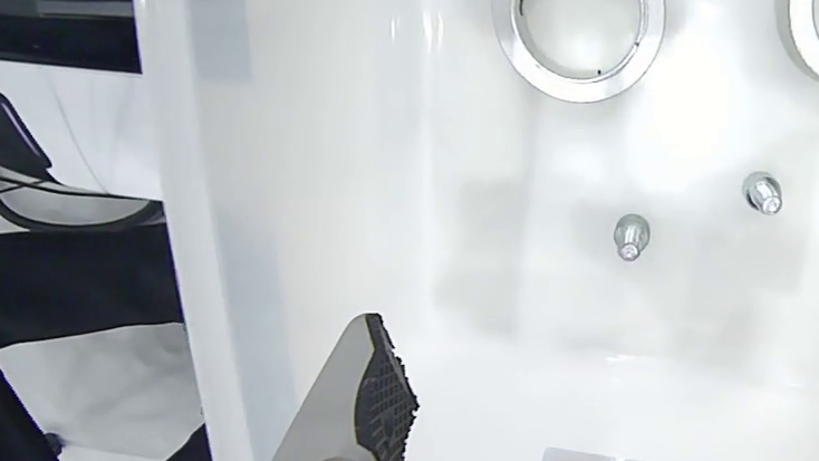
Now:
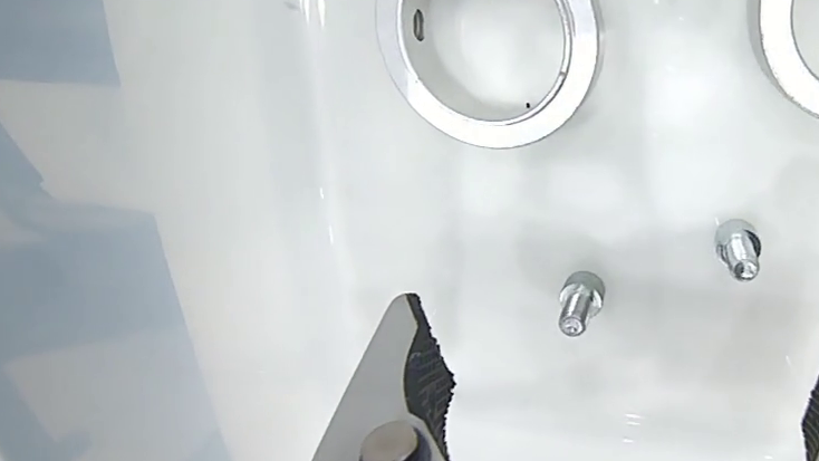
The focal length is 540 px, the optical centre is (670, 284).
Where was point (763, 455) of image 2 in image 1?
[775, 380]
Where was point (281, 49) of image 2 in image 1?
[404, 19]
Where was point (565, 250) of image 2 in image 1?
[621, 192]
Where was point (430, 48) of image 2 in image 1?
[525, 22]
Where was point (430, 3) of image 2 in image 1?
out of view
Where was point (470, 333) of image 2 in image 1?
[535, 264]
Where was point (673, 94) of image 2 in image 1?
[716, 65]
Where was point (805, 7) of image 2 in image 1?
out of view
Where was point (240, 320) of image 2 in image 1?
[335, 252]
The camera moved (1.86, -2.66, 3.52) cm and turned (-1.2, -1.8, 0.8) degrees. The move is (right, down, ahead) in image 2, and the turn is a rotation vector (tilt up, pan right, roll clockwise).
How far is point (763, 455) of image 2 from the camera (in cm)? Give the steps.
Match in image 1: (775, 380)
Lens distortion: small
With the camera's turn undone = (775, 380) rotated by (1.2, 1.8, -0.8) degrees = (794, 367)
Parallax in y = 367 - 455 = -88 px
Pixels from centre = 367 - 284 = 83 px
Depth = (focal length × move down - pixels from centre × move ahead) / parallax = (540 × (-2.66) - 83 × 3.52) / (-88) = (-1436.4 - 292.16) / (-88) = -1728.56 / (-88) = 19.6 cm
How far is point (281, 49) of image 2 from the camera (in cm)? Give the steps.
Match in image 1: (404, 19)
Lens distortion: small
With the camera's turn undone = (404, 19) rotated by (1.2, 1.8, -0.8) degrees = (418, 13)
Parallax in x = 418 - 281 = 137 px
Pixels from centre = 418 - 670 = -252 px
Depth = (focal length × move right - pixels from centre × move ahead) / parallax = (540 × 1.86 - (-252) × 3.52) / 137 = (1004.4 - (-887.04)) / 137 = 1891.44 / 137 = 13.8 cm
